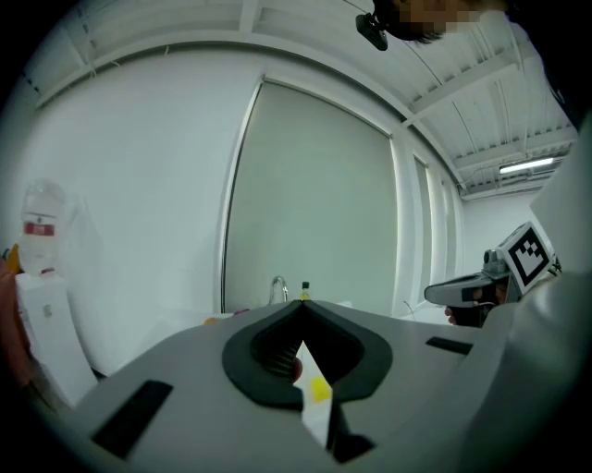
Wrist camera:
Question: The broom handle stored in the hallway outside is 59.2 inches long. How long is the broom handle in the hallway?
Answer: The broom handle is 59.2 inches long.

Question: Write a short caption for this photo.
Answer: Gripper camera view of a white room

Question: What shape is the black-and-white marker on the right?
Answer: Square

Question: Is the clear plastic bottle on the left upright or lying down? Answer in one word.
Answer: Upright

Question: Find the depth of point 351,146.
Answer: In camera coordinates, point 351,146 has a depth of 110.3 cm.

